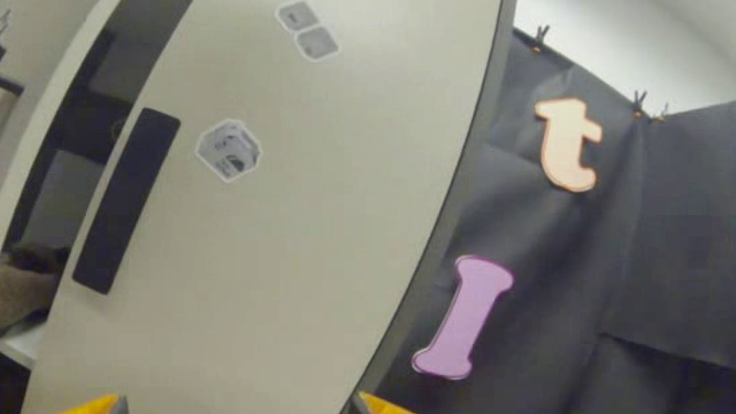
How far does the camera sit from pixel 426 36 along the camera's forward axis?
0.343m

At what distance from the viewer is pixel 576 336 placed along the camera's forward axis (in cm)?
93.2

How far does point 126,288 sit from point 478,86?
340mm

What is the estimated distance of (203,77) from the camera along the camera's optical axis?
0.982 feet

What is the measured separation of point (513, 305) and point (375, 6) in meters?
0.803

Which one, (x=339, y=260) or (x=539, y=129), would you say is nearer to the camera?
(x=339, y=260)

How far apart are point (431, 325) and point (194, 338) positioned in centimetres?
69.7

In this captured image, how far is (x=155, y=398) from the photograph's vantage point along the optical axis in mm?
280

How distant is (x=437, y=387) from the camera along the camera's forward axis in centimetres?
89.9

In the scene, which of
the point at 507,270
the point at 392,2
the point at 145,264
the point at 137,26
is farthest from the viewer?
the point at 507,270

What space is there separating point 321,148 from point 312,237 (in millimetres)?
75

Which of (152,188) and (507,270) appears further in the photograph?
(507,270)

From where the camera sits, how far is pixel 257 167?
0.999 feet

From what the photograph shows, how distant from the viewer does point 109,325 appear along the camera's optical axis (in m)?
0.273

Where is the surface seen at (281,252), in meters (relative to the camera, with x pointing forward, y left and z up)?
(0.306, 0.062, -0.037)

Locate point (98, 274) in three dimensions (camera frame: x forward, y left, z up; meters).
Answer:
(0.269, 0.197, -0.056)

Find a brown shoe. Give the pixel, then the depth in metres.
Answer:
(24, 288), 0.292 metres

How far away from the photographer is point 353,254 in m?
0.319
